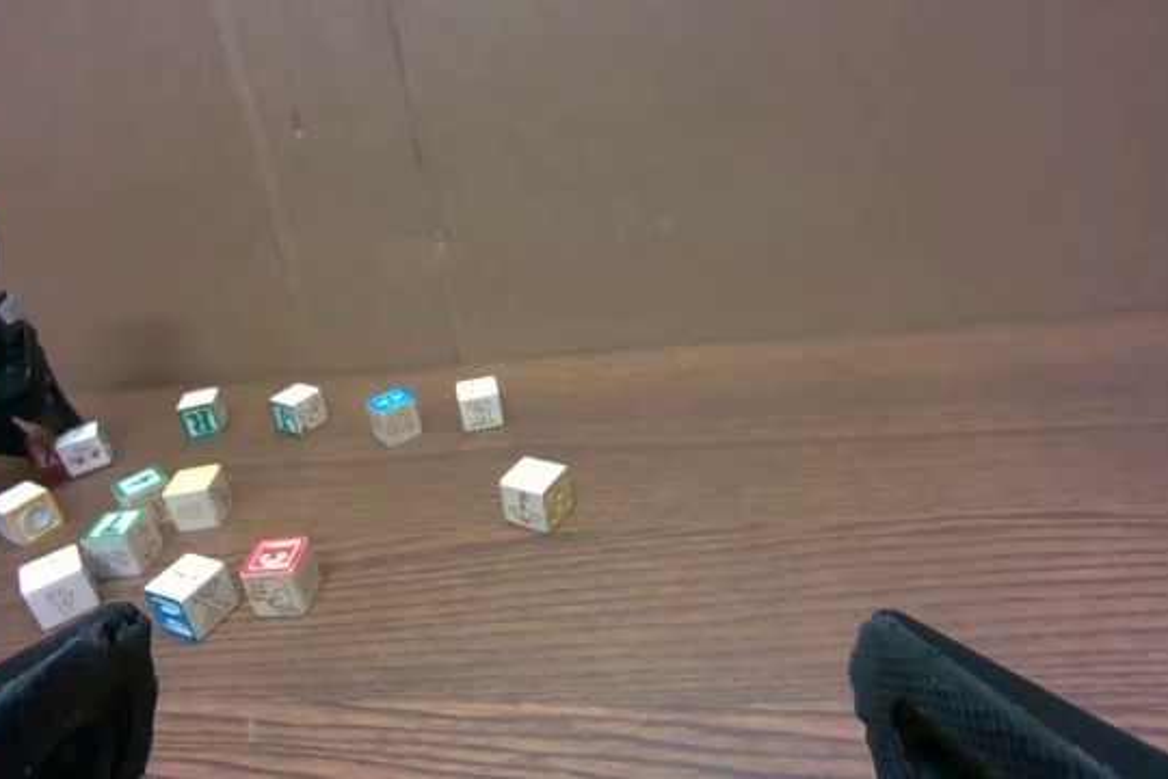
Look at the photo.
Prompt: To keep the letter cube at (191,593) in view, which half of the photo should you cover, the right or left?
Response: right

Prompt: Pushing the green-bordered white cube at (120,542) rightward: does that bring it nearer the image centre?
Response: yes

